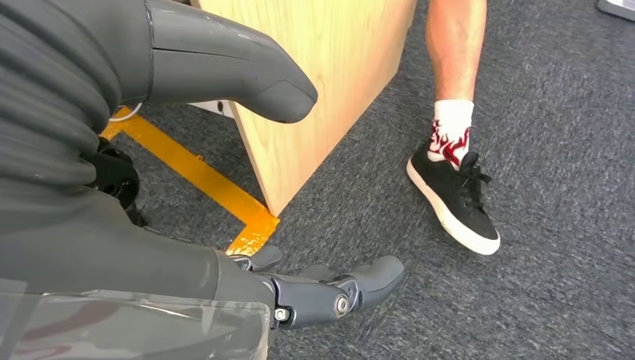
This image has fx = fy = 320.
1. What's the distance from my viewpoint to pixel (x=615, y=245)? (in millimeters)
722
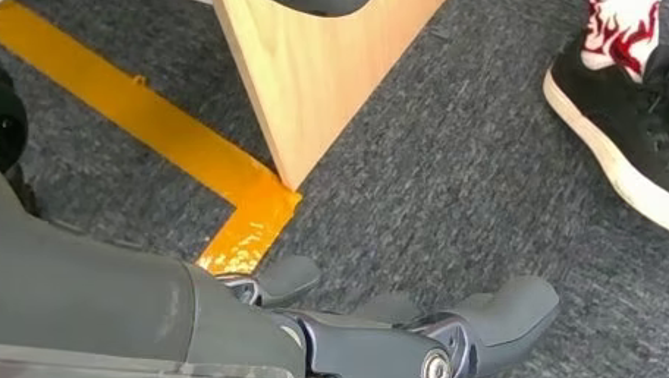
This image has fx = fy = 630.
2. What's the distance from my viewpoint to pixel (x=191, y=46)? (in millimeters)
872
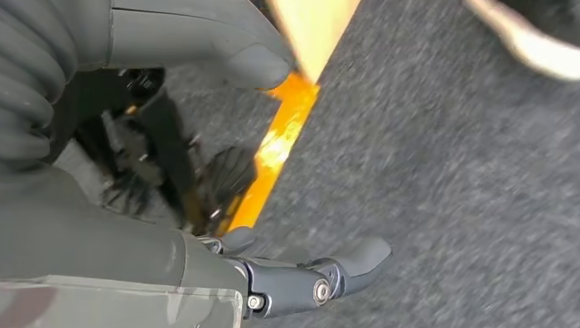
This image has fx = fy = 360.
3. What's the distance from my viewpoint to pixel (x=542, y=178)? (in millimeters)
607
